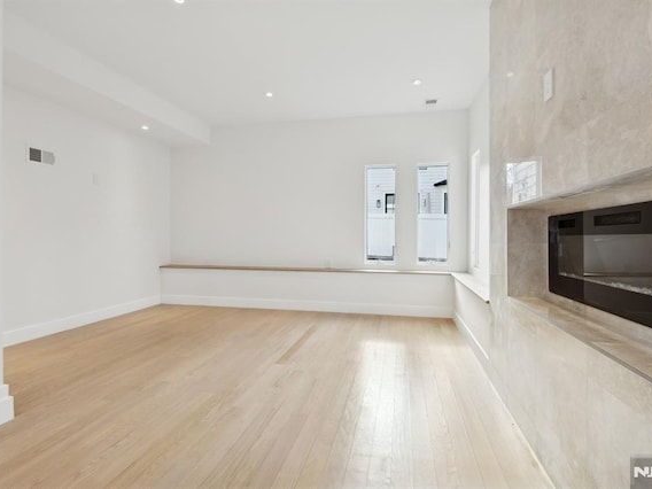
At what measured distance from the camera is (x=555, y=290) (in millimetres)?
1916

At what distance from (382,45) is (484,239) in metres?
2.38

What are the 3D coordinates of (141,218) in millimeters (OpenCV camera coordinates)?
(-2928, -410, 5433)

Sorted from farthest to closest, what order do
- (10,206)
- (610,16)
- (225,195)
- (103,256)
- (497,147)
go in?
(225,195)
(103,256)
(10,206)
(497,147)
(610,16)

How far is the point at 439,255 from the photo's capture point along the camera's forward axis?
5.07 meters

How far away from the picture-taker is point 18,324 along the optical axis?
147 inches

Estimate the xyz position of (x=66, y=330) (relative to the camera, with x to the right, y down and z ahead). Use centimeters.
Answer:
(-317, 105, 419)

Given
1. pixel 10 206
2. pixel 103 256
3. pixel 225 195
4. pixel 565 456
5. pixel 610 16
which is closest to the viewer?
pixel 610 16

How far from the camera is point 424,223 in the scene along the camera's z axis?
5.11m

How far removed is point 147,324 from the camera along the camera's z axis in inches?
176

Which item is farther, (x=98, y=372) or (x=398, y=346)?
(x=398, y=346)

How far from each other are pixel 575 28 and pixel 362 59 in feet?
7.88

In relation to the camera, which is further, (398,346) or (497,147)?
(398,346)

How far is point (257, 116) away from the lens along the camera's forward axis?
526cm

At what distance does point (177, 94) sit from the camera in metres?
4.46

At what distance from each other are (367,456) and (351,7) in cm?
315

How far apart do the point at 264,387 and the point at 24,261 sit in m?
3.25

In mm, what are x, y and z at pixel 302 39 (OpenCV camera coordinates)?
(-215, -1910, 3130)

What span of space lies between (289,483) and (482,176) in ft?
12.5

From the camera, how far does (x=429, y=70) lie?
3.66 m

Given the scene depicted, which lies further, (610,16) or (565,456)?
(565,456)

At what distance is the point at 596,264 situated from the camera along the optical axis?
146 cm

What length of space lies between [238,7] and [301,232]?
129 inches
